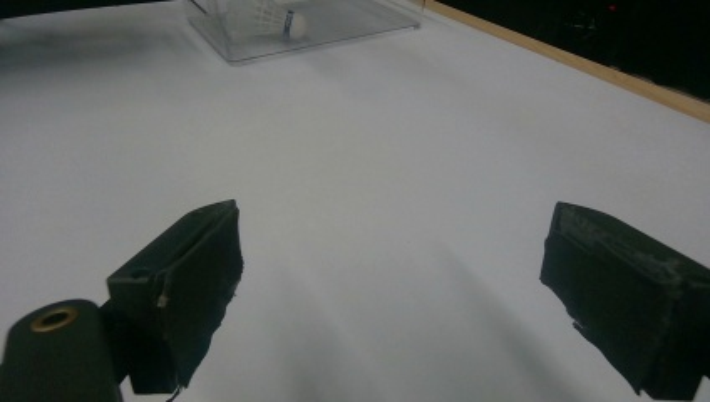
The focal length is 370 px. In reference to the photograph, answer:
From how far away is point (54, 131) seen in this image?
10.56 inches

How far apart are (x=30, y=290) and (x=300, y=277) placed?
5.05 inches

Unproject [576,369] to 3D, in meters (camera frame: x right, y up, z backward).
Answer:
(0.095, -0.072, -0.154)

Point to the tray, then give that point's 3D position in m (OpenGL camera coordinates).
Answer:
[335, 20], at (-0.024, 0.229, -0.462)

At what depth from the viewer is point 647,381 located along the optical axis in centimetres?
6.6

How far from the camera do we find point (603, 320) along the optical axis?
74 millimetres

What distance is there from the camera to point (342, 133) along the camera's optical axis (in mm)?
278

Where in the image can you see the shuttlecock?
[268,17]

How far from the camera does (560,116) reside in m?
0.311

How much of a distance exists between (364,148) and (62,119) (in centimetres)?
23.6

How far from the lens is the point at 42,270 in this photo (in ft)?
0.596

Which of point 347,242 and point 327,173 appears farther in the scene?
point 327,173

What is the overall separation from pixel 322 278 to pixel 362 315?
0.028 m

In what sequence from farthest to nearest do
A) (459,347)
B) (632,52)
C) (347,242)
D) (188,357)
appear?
(632,52)
(347,242)
(459,347)
(188,357)

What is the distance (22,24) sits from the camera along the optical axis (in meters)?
0.419

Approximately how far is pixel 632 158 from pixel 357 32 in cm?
31.2

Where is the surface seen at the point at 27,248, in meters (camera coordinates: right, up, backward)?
(-0.173, -0.025, -0.191)

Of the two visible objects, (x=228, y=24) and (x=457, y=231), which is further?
(x=228, y=24)

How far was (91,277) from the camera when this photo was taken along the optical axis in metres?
0.180
